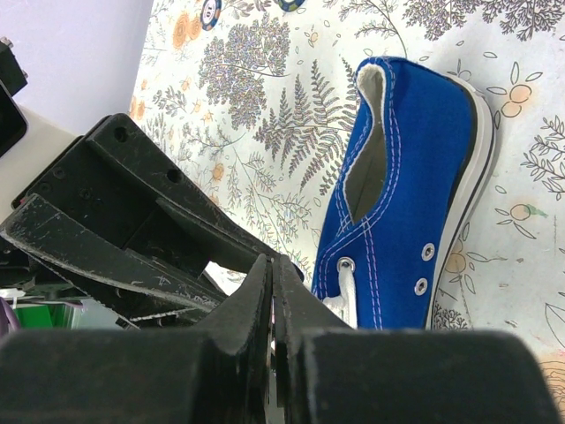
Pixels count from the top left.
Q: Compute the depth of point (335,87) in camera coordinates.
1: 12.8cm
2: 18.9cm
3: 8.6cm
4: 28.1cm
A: 4
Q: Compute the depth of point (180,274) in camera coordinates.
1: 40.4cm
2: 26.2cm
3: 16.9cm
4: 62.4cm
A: 3
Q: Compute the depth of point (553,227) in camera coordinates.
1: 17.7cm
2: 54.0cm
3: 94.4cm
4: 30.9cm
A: 1
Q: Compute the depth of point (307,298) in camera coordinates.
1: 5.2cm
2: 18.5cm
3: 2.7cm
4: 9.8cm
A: 4
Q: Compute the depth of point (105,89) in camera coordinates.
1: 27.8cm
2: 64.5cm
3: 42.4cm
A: 2
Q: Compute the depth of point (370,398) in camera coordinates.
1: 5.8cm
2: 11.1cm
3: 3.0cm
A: 3
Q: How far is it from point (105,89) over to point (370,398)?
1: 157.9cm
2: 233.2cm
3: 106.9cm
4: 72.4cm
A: 4
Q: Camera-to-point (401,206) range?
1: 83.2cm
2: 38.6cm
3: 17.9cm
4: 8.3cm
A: 3
